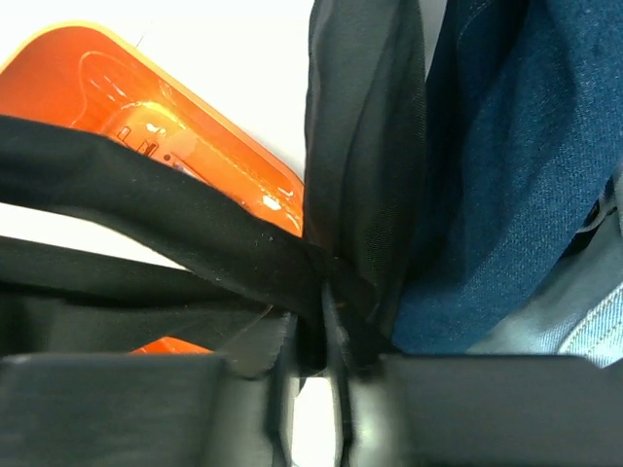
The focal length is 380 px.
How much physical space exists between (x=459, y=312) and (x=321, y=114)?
0.133m

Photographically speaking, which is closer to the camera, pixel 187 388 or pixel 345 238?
pixel 187 388

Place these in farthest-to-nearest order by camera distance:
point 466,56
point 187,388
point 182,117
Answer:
point 182,117
point 466,56
point 187,388

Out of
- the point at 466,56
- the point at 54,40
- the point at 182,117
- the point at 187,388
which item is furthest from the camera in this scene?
the point at 182,117

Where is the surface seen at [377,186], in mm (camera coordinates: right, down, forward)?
(24, -20, 150)

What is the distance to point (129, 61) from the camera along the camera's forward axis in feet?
1.352

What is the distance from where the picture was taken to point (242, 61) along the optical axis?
0.551m

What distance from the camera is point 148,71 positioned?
388 millimetres

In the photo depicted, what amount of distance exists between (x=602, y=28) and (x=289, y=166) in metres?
0.434

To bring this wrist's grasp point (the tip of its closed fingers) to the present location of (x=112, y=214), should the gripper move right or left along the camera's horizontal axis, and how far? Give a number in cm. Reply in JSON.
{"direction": "left", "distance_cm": 7.1}

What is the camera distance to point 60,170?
14.2 centimetres

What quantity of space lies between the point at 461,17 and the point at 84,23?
1.231ft

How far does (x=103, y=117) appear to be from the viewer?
51.8cm

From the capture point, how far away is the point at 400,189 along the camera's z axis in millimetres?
157

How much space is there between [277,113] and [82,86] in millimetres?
245

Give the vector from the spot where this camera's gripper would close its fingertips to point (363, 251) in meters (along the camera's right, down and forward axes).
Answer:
(0.021, -0.014, 0.006)

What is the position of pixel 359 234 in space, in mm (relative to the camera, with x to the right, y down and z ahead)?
(18, -1, 152)

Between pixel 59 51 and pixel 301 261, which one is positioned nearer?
pixel 301 261

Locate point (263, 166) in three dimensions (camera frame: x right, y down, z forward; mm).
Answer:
(-54, -73, 396)

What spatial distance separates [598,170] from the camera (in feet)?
0.413

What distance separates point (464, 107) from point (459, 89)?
1.6 centimetres

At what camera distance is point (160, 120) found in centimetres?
52.7

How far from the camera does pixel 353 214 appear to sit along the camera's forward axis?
149 mm

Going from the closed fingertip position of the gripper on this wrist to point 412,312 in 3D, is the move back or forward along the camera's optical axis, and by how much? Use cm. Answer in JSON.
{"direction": "forward", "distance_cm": 10.3}

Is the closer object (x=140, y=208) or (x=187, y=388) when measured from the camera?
(x=187, y=388)

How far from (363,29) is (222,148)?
39.9 cm

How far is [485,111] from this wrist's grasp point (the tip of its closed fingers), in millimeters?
125
